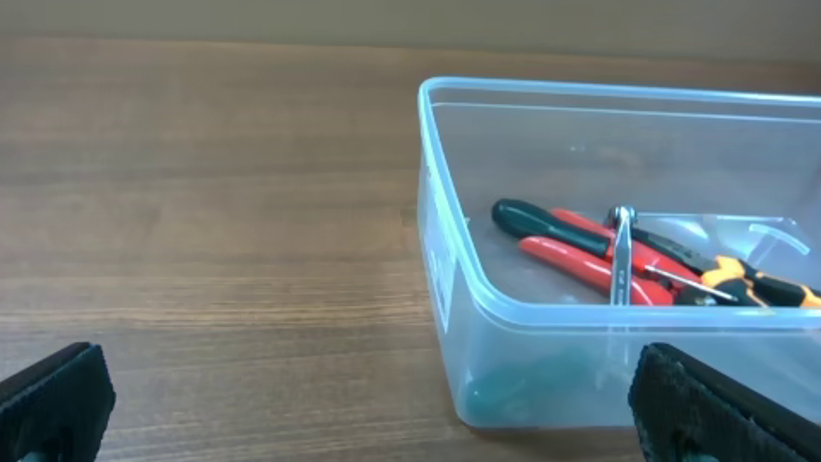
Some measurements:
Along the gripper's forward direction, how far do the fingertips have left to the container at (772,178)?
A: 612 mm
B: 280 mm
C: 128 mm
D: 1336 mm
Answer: B
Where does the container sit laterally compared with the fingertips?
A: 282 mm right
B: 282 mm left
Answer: A
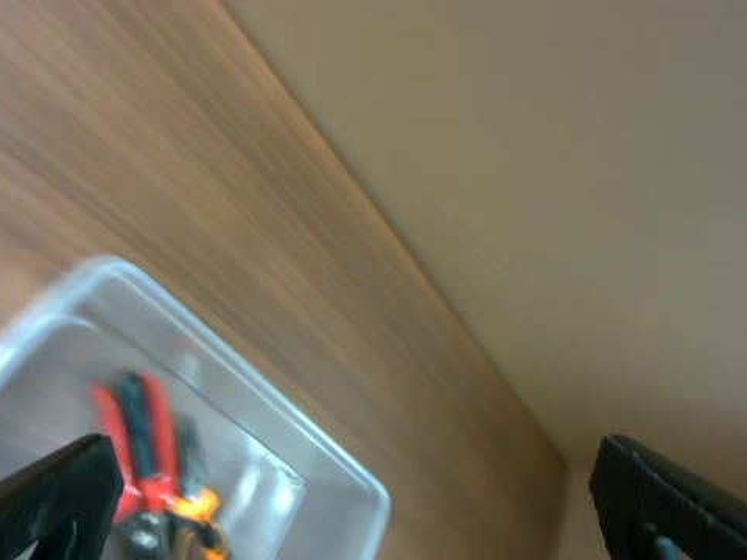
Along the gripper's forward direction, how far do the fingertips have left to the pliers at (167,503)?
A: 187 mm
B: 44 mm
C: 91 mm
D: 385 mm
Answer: A
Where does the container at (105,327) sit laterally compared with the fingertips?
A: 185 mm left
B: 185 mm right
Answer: A
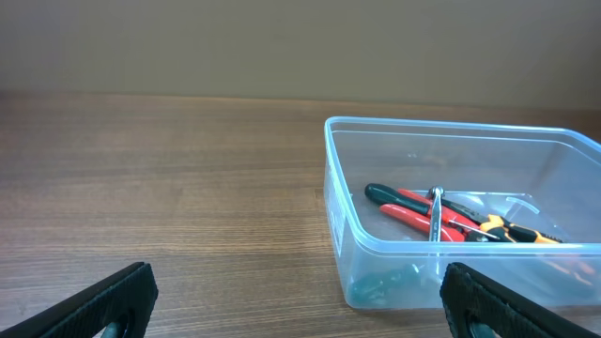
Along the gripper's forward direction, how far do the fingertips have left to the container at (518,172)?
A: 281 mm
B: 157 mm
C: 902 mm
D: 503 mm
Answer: A
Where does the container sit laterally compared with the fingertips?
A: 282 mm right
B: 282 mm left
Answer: A
